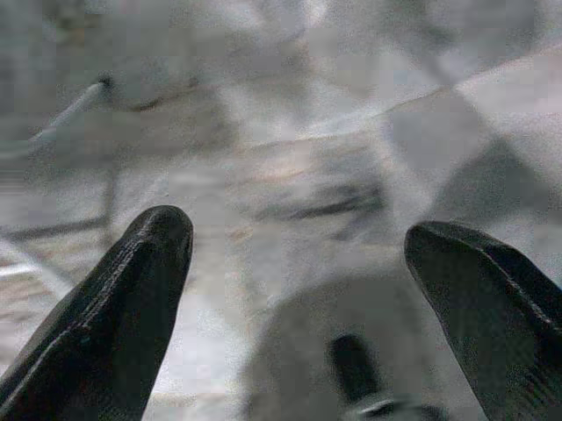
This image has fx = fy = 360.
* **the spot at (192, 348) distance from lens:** 25.9 inches.
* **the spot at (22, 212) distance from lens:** 31.0 inches.
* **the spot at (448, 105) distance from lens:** 30.2 inches.
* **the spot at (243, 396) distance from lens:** 25.0 inches.
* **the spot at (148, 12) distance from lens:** 32.7 inches.
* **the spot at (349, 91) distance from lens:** 30.1 inches.
